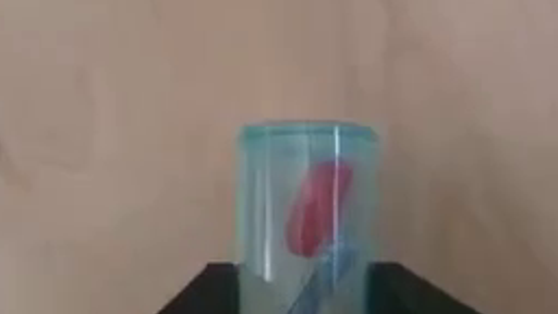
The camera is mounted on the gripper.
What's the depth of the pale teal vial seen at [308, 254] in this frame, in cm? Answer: 10.3 centimeters or so.
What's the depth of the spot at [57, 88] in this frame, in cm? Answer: 14.3 centimeters or so.
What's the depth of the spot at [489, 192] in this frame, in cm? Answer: 12.1 centimeters or so.
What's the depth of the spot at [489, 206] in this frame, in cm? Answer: 12.1 centimeters or so.
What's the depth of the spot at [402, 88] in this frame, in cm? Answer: 12.6 centimeters or so.
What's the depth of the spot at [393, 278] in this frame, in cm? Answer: 10.0 centimeters or so.
